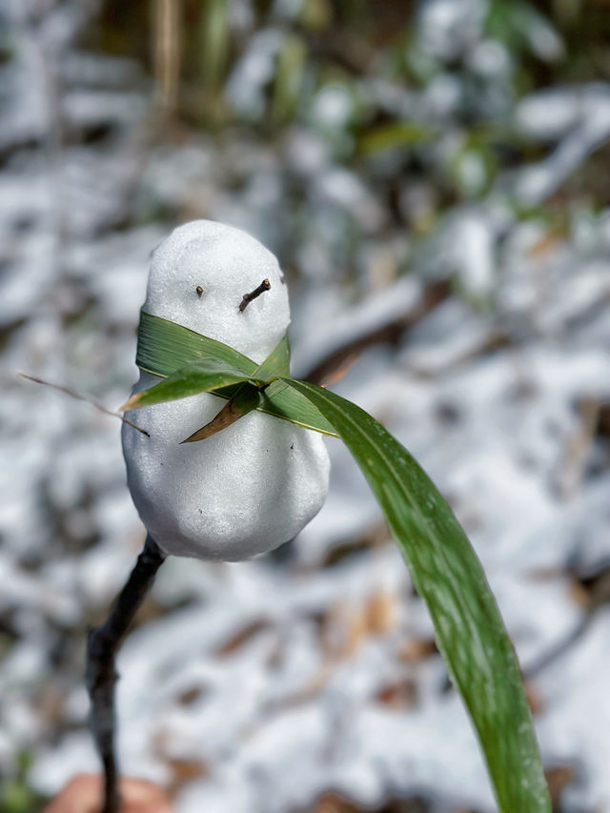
how wide would u say the small snow figure at 245,455 is Answer: Edge to edge, the small snow figure at 245,455 spans 2.2 inches.
How long is the small snow figure at 245,455 in reality? Answer: The physical length of the small snow figure at 245,455 comes to roughly 3.9 inches.
Determine whether the snowman head is narrower than 0.7 inches. Write 1 for yes and 0 for no. Answer: 0
what is distance of the green leaf at 195,347 to the camera Answer: The estimated depth of the green leaf at 195,347 from the camera is 12.6 inches.
